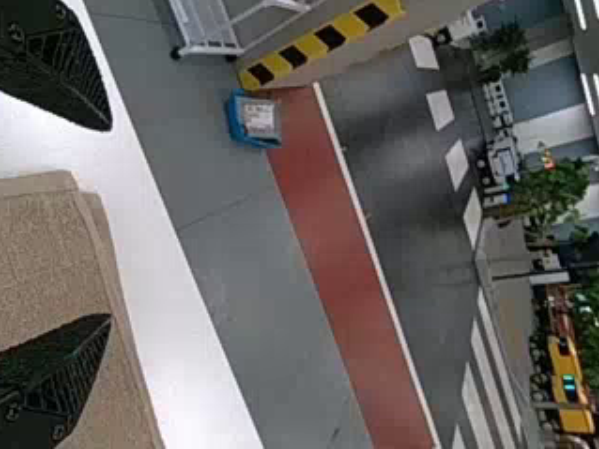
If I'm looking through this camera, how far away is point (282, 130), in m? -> I'd estimate 2.265 metres.
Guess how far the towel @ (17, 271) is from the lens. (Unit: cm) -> The depth is 25.6 centimetres.
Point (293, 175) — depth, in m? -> I'd say 2.247 metres.
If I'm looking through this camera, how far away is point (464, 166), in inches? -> Maybe 298.6 inches.
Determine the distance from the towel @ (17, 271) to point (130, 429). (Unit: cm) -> Straight line: 14.6 centimetres.
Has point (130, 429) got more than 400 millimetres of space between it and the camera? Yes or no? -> No.
